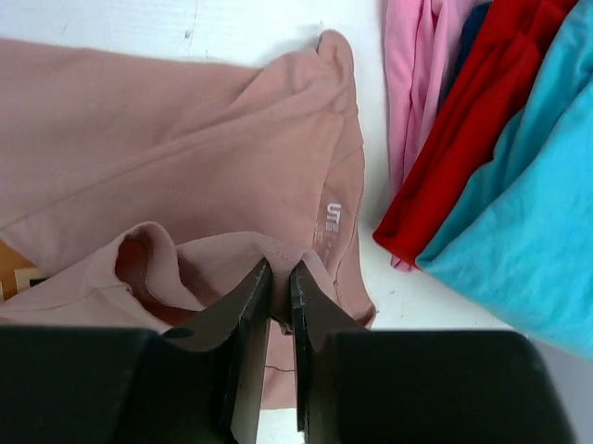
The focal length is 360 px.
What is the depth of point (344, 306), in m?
0.294
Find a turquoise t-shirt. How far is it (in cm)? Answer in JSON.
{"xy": [528, 203], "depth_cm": 20.9}
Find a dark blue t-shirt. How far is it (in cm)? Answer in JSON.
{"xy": [468, 28], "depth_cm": 25.0}
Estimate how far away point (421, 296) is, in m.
0.332
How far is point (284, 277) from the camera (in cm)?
13.9
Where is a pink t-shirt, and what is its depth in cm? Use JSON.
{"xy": [408, 65], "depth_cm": 26.1}
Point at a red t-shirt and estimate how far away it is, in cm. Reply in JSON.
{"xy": [473, 120], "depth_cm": 23.1}
